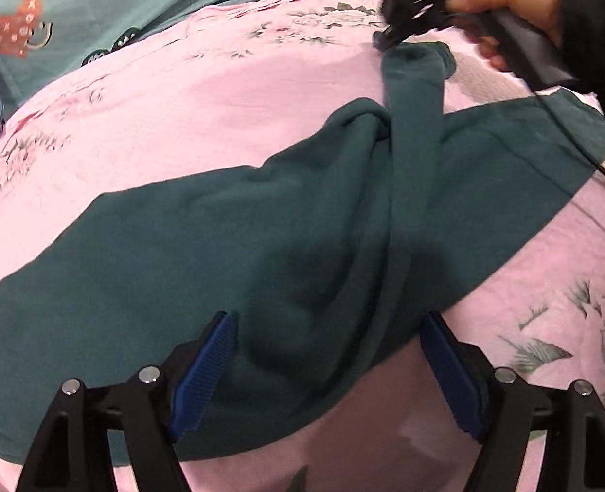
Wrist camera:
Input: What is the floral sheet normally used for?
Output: Covering a bed
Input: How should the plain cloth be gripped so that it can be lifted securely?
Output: Pinch a fold firmly between the jaws
Input: The spot at pixel [556, 172] — depth? No need to be exact. Use a full sentence.
Output: The camera is separated from the spot at pixel [556, 172] by 15 centimetres.
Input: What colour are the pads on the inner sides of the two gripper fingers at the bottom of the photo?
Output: Dark blue
Input: Work out which of the pink floral bed sheet at [229, 88] and the spot at pixel [167, 279] is closer to the camera. Use a full sentence.
Output: When the pink floral bed sheet at [229, 88] and the spot at pixel [167, 279] are compared by distance to the camera, the closer is the spot at pixel [167, 279].
